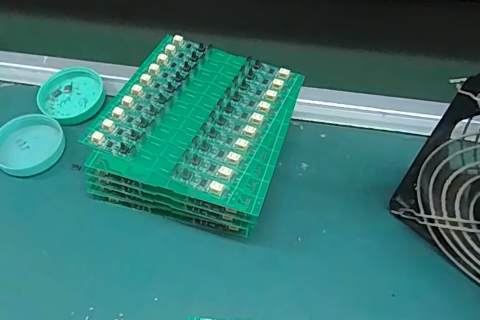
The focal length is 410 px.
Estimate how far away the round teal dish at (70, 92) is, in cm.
41.3
